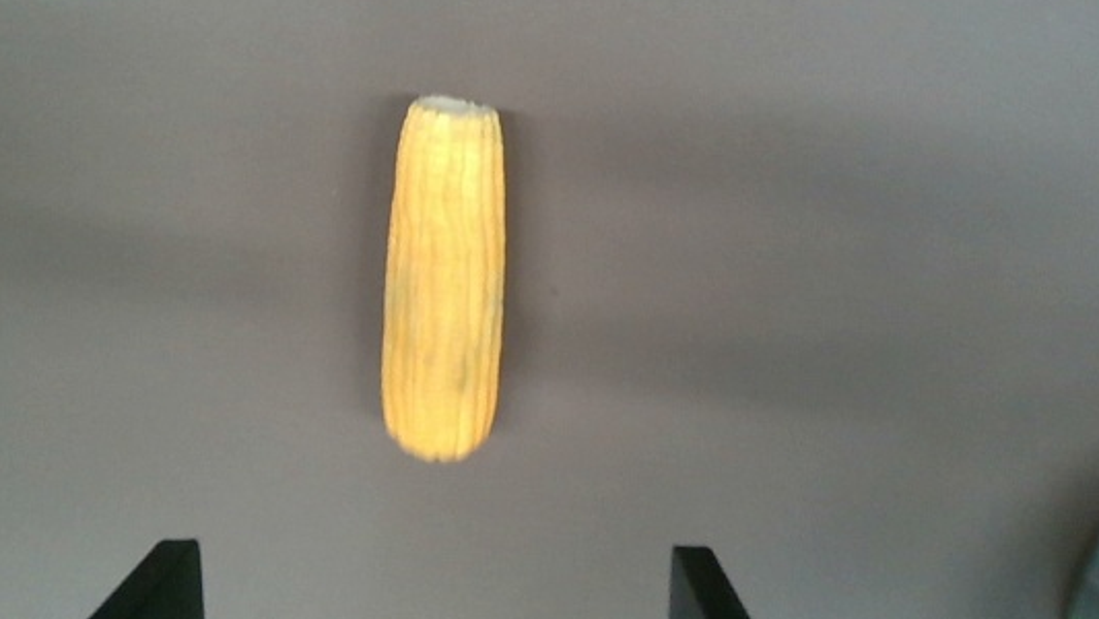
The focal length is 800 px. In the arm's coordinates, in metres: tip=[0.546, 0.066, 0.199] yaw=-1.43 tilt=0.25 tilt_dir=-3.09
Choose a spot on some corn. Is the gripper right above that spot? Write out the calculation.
Corn: at (444, 279)
Where the gripper would land: (472, 280)
Offset right in the image ≈ -0.011 m
Offset up in the image ≈ 0.001 m
Image right, in the arm's axes = (cos(yaw), sin(yaw)) = (cos(-1.43), sin(-1.43)) = (0.140, -0.990)
Image up, in the arm's axes = (-sin(yaw), cos(yaw)) = (0.990, 0.140)
Move = offset right * image right + offset up * image up = -0.011 * (0.140, -0.990) + 0.001 * (0.990, 0.140) = (-0.001, 0.011) m
Target = tip + move = (0.546, 0.066) + (-0.001, 0.011) = (0.545, 0.077) m
Distance to move = sqrt((-0.001)^2 + 0.011^2) = 0.011 m
Lined up (within 0.02 m)? 0.011 < 0.02, so yes
